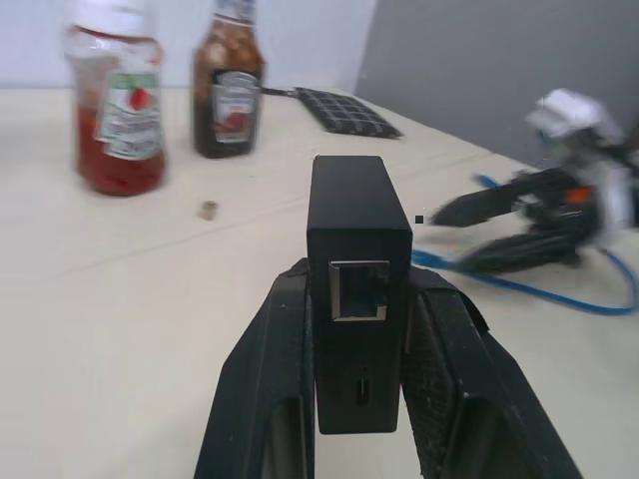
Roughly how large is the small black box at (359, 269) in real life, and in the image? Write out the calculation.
True span ≈ 7.4 cm
Edges: (359, 157), (359, 432)
Apparent span = 432 - 157 = 275 px
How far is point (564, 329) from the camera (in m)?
0.30
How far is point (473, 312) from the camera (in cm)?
7.3
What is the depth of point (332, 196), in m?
0.09
